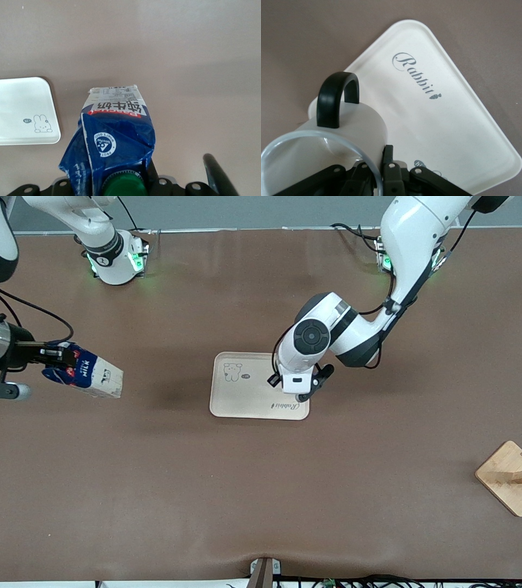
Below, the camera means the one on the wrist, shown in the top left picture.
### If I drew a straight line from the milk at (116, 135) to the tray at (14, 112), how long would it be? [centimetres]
approximately 55.6 cm

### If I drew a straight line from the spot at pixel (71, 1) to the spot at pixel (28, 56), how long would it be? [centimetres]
approximately 19.3 cm

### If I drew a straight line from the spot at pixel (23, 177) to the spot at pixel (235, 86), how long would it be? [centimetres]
approximately 77.1 cm

